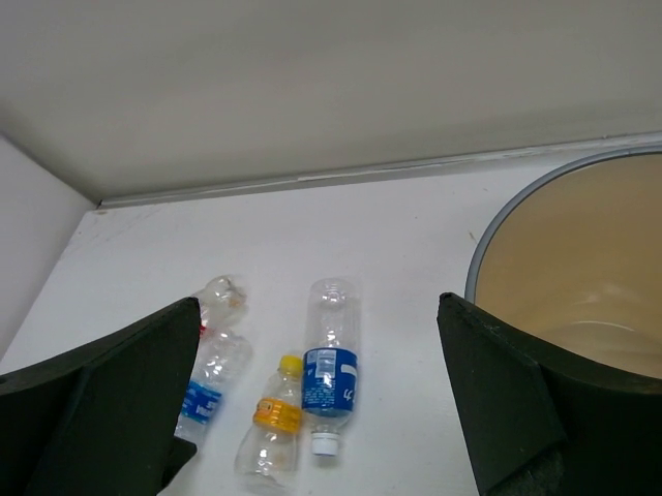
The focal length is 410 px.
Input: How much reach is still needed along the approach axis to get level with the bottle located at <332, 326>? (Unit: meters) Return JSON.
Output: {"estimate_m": 0.199}
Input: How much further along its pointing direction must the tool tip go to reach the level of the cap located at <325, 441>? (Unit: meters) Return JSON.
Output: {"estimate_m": 0.044}
